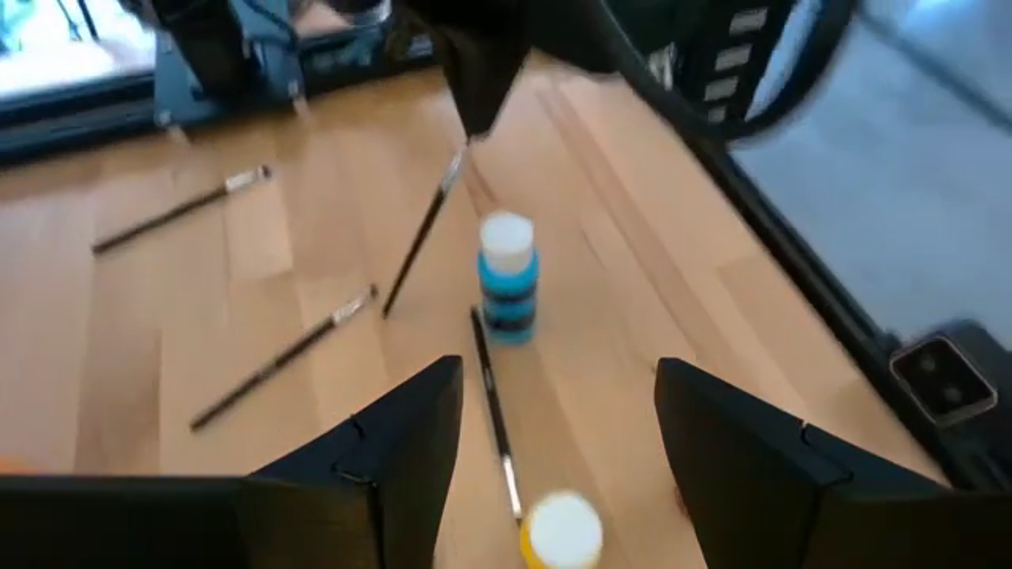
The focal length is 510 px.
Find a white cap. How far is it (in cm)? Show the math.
Position in the image: (508, 228)
Edges: (507, 212), (507, 274)
Apparent size = 274 - 212 = 62 px
Real size ≈ 3.2 cm
Depth = focal length * real size / apparent size = 510 * 3.2 / 62 = 26.3 cm
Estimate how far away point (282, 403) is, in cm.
31.7
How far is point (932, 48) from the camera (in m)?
1.903
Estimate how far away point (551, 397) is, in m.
0.317
